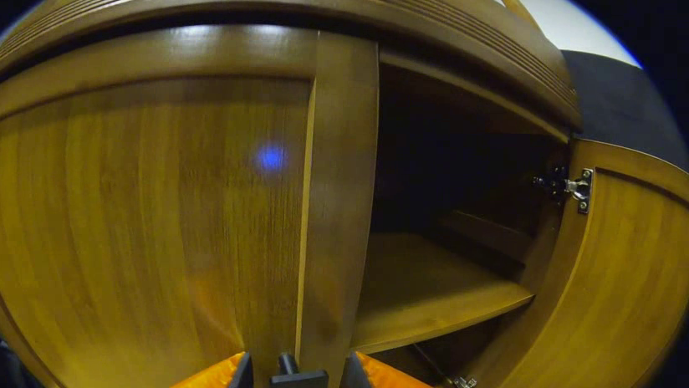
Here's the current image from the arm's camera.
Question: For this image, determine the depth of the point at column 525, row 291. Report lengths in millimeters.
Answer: Approximately 238 millimeters.

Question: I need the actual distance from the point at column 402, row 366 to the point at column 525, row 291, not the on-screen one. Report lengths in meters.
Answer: Around 0.289 meters, point to point.

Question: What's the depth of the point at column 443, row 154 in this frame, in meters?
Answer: The camera is 0.401 meters from the point at column 443, row 154.

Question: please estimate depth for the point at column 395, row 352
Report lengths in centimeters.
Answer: Depth: 42.3 centimeters.

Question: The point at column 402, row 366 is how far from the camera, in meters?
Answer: That's 0.382 meters.

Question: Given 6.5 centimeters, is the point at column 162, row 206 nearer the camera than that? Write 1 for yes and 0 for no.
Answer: 0

